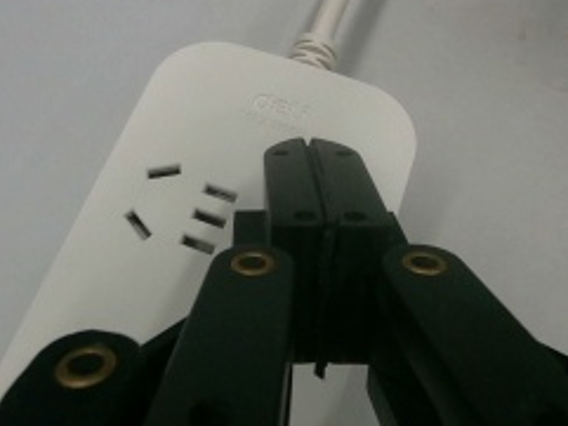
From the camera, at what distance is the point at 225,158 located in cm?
12.0

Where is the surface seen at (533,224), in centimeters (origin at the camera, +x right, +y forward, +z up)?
(7.1, 14.7, -0.3)

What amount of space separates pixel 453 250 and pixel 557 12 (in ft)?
0.311

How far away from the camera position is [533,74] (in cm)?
16.5

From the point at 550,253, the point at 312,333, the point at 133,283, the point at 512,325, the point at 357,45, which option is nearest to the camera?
the point at 512,325

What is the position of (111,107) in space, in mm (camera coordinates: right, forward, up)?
(-55, 161, 34)

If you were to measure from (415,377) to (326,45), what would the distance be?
0.104m

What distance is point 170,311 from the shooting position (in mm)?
108

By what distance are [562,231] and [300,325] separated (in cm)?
10.0

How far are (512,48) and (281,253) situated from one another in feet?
0.439

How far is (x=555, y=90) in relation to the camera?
16.3cm

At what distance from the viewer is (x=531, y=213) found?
149 mm

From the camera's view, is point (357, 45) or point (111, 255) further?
point (357, 45)

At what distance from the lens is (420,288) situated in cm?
7.0

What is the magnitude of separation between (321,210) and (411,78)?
0.097m

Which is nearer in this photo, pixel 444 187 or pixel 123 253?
pixel 123 253

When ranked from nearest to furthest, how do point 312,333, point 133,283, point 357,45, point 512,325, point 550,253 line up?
point 512,325, point 312,333, point 133,283, point 550,253, point 357,45

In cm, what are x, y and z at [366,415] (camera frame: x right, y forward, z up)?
(2.1, 12.9, -5.1)

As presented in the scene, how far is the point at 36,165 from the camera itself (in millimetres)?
153

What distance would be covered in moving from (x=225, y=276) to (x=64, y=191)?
0.323 ft

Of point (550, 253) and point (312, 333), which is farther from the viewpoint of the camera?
point (550, 253)

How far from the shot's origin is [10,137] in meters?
0.157

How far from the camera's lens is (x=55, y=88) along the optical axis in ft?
0.536
